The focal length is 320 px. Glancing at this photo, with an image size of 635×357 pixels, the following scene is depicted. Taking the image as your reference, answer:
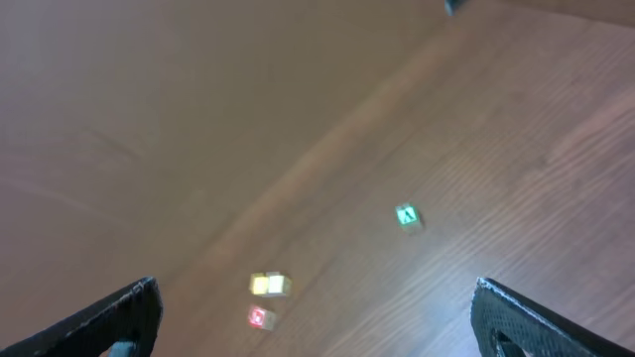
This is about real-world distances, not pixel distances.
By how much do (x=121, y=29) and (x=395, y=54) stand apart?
1.724 feet

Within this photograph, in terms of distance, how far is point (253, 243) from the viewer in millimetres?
695

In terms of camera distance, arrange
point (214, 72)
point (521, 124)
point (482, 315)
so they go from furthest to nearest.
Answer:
point (214, 72)
point (521, 124)
point (482, 315)

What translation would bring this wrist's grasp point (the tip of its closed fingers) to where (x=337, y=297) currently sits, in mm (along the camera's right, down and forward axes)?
(39, 166, 440)

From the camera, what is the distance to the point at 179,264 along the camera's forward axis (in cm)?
77.5

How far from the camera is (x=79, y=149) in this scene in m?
0.53

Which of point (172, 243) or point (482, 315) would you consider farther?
point (172, 243)

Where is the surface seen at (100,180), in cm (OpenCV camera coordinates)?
(-38.7, 0.7, 57.9)

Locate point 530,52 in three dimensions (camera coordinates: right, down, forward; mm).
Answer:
(381, -221, 562)

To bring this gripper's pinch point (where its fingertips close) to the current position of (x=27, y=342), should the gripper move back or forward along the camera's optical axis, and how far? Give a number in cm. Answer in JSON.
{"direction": "back", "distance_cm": 3.6}

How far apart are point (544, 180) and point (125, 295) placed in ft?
1.74

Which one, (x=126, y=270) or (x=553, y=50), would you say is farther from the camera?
(x=126, y=270)

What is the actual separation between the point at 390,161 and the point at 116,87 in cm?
48.2

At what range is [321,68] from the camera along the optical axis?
653 millimetres

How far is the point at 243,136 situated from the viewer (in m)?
0.66

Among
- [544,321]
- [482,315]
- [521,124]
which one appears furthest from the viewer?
[521,124]

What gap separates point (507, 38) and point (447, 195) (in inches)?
13.31

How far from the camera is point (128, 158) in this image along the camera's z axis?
579 mm

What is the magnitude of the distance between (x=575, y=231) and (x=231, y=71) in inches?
22.58

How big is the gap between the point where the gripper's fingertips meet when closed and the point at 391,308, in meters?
0.44

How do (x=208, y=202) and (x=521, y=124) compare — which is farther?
(x=208, y=202)

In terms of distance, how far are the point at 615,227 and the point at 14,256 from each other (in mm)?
945

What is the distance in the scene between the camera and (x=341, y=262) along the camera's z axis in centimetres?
56.3

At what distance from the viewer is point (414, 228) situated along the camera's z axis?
0.52 meters

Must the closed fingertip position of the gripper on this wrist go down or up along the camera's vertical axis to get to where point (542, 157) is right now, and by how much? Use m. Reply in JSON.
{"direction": "up", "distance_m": 0.064}

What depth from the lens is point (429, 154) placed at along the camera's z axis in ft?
1.88

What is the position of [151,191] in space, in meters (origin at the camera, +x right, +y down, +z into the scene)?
(-0.324, 0.029, 0.635)
